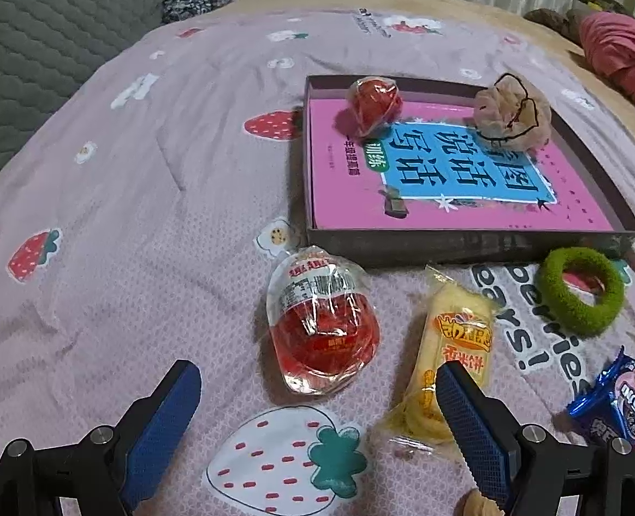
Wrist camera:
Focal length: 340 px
> Which object, the surface at 565,430 or the surface at 298,108, has more distance to the camera?
surface at 298,108
> Work out how far the surface at 146,55 is from the camera's viewpoint. (in mm)
481
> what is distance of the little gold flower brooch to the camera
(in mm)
No little gold flower brooch in view
> Not the pixel distance, the real one: how far is the yellow cake pack located at 452,351 from the surface at 154,173, in mm?
273
> Locate the pink strawberry-print sheet and estimate the distance from the camera (mm).
135,203, 249 mm
> Where in the image do you see the large red jelly cup, and how far from the camera (in mm)?
320,329, 144 mm
> Range to the beige scrunchie, in mm?
287
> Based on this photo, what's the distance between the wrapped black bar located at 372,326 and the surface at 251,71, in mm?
Not in frame
